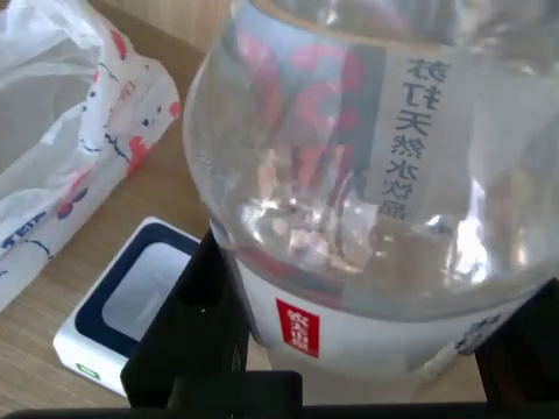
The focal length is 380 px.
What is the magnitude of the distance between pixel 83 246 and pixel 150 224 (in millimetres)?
91

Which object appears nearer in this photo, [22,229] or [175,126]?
[22,229]

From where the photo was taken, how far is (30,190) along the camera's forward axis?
0.28m

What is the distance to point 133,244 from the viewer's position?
0.933ft

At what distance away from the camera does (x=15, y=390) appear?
0.918ft

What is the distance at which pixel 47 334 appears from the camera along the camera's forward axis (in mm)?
301

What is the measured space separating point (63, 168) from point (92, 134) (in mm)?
33

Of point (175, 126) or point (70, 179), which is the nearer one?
point (70, 179)

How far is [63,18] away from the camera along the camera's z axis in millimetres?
347

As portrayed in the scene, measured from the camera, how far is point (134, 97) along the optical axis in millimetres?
345

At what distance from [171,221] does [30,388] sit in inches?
6.41

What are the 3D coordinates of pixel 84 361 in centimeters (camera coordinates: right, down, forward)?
(-12.8, 10.1, 26.3)

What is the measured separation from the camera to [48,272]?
32.4 centimetres

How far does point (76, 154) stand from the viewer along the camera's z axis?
302 millimetres

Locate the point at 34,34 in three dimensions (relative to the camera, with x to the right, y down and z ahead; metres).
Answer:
(-0.236, -0.170, 0.387)

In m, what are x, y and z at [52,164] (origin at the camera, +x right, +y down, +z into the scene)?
(-0.169, -0.034, 0.300)

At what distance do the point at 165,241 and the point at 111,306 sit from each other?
56 mm

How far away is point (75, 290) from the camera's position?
0.32m

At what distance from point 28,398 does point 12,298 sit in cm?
7.1

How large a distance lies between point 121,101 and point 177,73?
0.17 m

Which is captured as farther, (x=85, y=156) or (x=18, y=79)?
(x=18, y=79)
